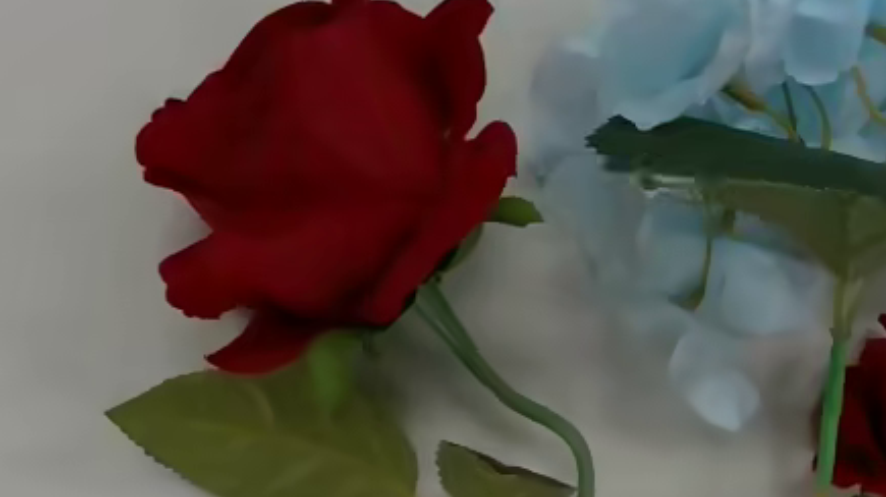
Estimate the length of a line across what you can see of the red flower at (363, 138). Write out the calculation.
Real size: about 7.8 cm
Opposite edges: (172, 304), (477, 40)
Size in the image = sqrt((477 - 172)^2 + (304 - 40)^2) = 403 px
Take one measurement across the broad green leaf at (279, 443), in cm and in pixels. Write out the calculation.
Real size: about 6.8 cm
Opposite edges: (137, 443), (408, 443)
Size in the image = 408 - 137 = 271 px
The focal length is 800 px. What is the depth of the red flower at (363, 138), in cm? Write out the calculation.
Depth = focal length * real size / size in the image = 800 * 7.8 / 403 = 15.5 cm
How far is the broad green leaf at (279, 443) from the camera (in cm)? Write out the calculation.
Depth = focal length * real size / size in the image = 800 * 6.8 / 271 = 20.1 cm
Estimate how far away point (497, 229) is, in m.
0.229
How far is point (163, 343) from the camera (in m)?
0.200
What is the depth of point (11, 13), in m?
0.194
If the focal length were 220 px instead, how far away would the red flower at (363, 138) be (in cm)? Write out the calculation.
Depth = focal length * real size / size in the image = 220 * 7.8 / 403 = 4.3 cm
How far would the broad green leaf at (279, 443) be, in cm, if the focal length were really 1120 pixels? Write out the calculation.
Depth = focal length * real size / size in the image = 1120 * 6.8 / 271 = 28.1 cm
